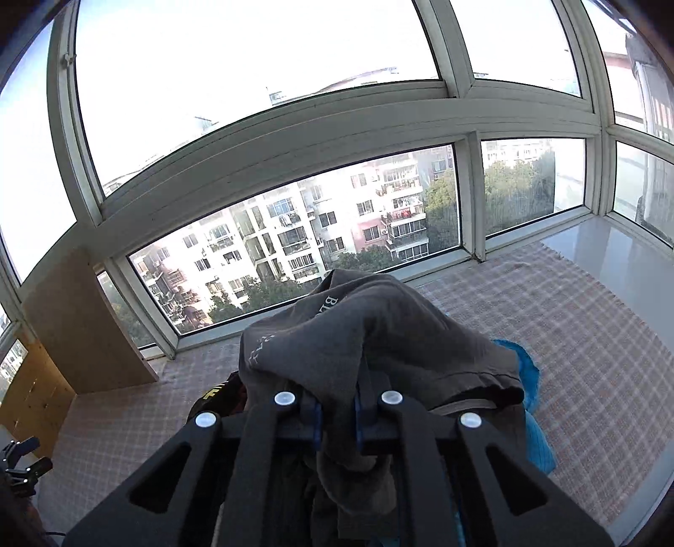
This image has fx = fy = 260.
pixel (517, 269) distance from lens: 56.2 cm.
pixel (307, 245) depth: 60.3 cm.
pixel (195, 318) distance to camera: 65.0 cm.
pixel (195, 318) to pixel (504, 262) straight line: 87.1 cm.
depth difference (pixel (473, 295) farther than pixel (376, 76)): 12.1 cm.
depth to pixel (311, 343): 9.7 cm.
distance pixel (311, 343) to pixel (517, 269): 67.1 cm.
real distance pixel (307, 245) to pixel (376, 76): 42.7 cm.
